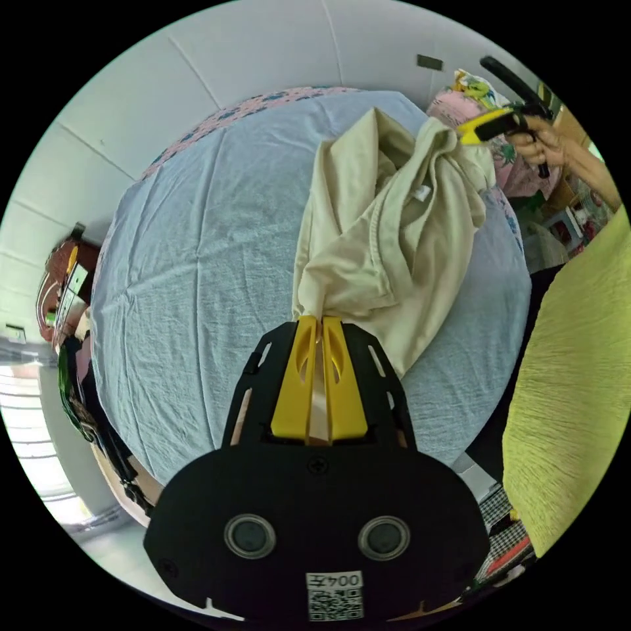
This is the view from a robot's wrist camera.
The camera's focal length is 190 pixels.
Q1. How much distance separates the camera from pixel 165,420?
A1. 32.4cm

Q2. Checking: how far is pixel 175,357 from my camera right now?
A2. 33.2cm

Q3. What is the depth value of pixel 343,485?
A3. 4.1cm

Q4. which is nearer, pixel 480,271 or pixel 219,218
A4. pixel 480,271

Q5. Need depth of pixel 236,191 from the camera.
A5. 35.6cm

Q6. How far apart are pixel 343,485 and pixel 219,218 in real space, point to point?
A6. 48.2cm

